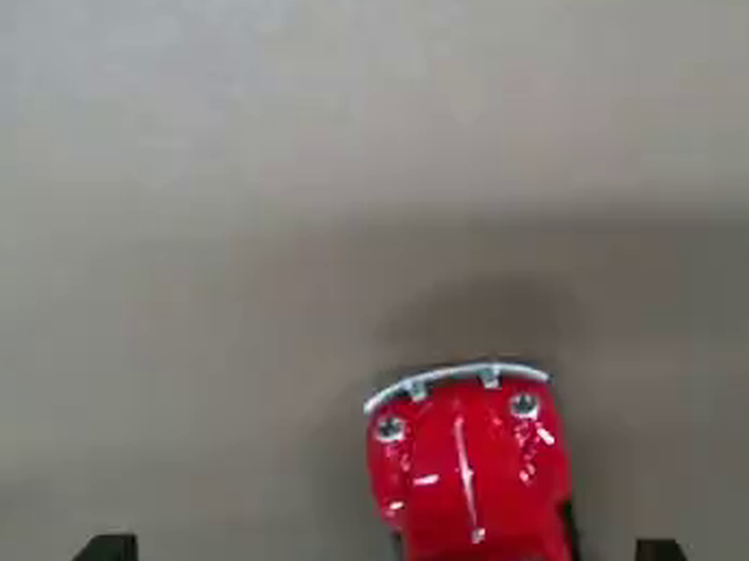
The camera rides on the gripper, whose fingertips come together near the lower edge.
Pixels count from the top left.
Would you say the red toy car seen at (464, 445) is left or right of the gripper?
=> right
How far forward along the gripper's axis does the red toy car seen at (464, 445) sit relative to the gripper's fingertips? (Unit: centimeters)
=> 3.1 centimeters
